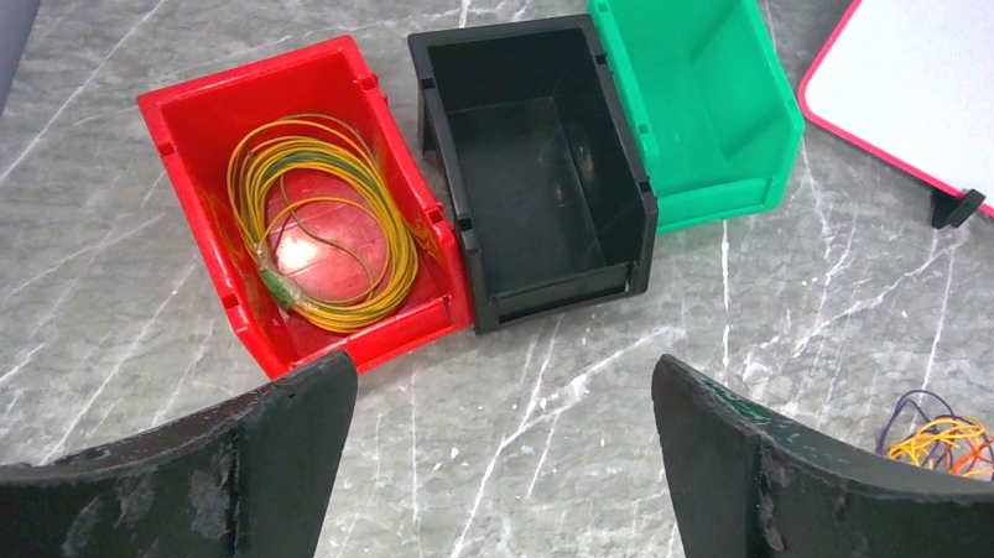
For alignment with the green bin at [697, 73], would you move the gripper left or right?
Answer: right
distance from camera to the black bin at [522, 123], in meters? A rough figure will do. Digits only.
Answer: 0.40
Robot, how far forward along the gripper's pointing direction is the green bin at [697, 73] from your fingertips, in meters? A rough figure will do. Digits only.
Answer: 0.34
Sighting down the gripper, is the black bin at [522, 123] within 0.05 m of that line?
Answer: nope
